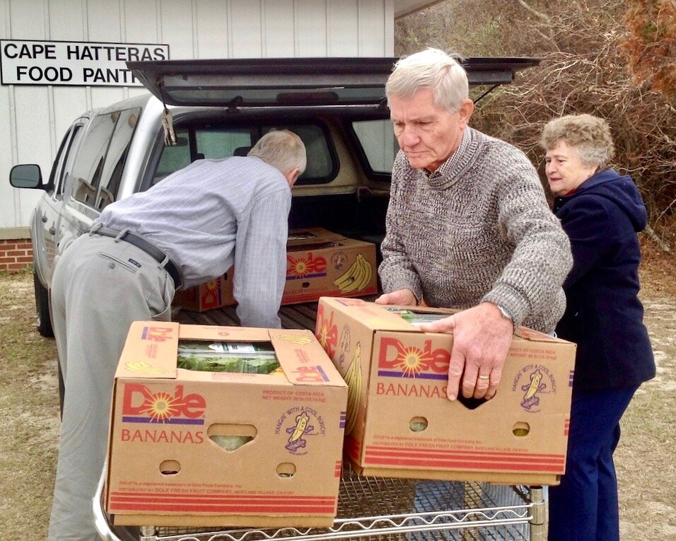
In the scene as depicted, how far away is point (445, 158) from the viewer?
231cm

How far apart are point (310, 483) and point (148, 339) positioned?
598 mm

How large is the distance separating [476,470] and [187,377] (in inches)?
27.9

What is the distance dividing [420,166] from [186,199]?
130 cm

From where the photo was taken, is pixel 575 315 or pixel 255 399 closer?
pixel 255 399

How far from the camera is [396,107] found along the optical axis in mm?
2184

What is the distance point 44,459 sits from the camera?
4559 mm

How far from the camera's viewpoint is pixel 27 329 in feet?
24.5

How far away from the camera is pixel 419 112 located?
2.17 metres

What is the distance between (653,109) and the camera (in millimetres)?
9898

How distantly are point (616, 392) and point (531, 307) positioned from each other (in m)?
1.22

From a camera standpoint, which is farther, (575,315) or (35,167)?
(35,167)

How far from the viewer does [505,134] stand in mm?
11086

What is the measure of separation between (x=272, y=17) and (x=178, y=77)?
24.2ft

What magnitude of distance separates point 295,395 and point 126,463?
15.4 inches

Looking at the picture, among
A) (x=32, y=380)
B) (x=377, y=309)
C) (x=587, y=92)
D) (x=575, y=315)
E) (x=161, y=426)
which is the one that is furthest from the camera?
(x=587, y=92)

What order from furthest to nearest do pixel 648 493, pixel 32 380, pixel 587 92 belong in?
pixel 587 92 > pixel 32 380 > pixel 648 493

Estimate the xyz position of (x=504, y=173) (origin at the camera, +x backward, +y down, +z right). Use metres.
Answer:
(-2.22, -0.27, 0.46)

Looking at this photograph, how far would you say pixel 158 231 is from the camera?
10.7 ft

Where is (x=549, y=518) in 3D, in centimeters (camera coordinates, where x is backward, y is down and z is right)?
(-294, 92, 78)

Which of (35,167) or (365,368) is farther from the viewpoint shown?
(35,167)

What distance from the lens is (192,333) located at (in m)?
2.24

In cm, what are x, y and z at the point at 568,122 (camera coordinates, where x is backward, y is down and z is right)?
(-311, -58, 90)
